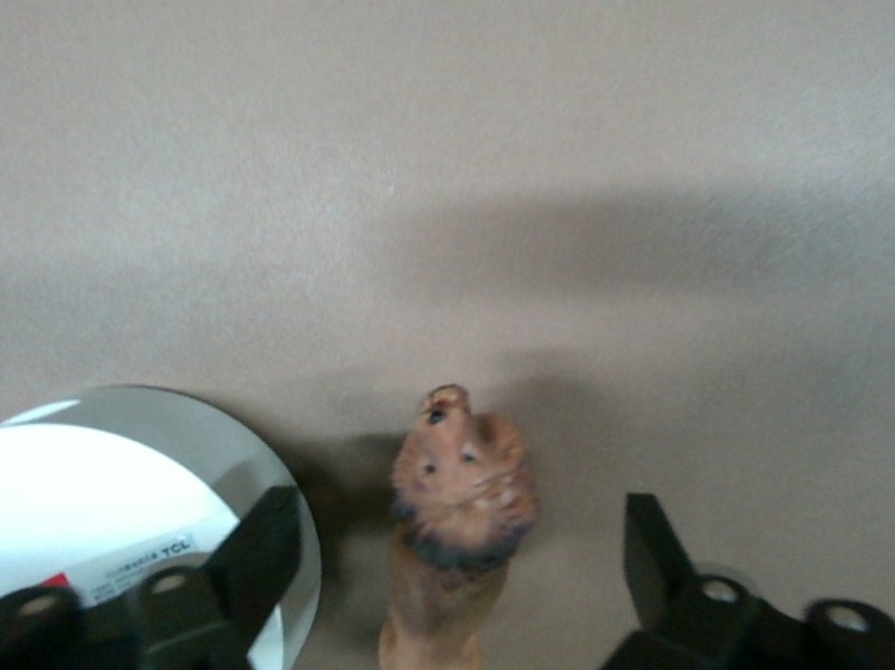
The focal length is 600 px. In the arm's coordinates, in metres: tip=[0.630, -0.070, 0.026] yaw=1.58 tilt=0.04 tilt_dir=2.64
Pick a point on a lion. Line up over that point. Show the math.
Lion: pixel (457, 516)
Where the gripper would land: (462, 531)
Error right in the picture ≈ 0.002 m
Error up in the picture ≈ 0.024 m
Picture right, in the arm's axes = (cos(yaw), sin(yaw)) = (cos(1.58), sin(1.58)) = (-0.009, 1.000)
Picture up, in the arm's axes = (-sin(yaw), cos(yaw)) = (-1.000, -0.009)
Move = error right × picture right + error up × picture up = 0.002 × (-0.009, 1.000) + 0.024 × (-1.000, -0.009) = (-0.024, 0.002) m
Goal = tip + move = (0.630, -0.070) + (-0.024, 0.002) = (0.606, -0.068) m
Length of the move = √((-0.024)² + 0.002²) = 0.024 m
Lined up to begin with (within 0.02 m)? 0.024 ≥ 0.02, so no
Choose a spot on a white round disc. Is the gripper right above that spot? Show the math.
White round disc: pixel (93, 492)
Where the gripper would land: (462, 531)
Error right in the picture ≈ -0.095 m
Error up in the picture ≈ 0.016 m
Picture right, in the arm's axes = (cos(yaw), sin(yaw)) = (cos(1.58), sin(1.58)) = (-0.009, 1.000)
Picture up, in the arm's axes = (-sin(yaw), cos(yaw)) = (-1.000, -0.009)
Move = error right × picture right + error up × picture up = -0.095 × (-0.009, 1.000) + 0.016 × (-1.000, -0.009) = (-0.015, -0.095) m
Goal = tip + move = (0.630, -0.070) + (-0.015, -0.095) = (0.615, -0.165) m
Length of the move = √((-0.015)² + (-0.095)²) = 0.096 m
Lined up (within 0.02 m)? 0.096 ≥ 0.02, so no
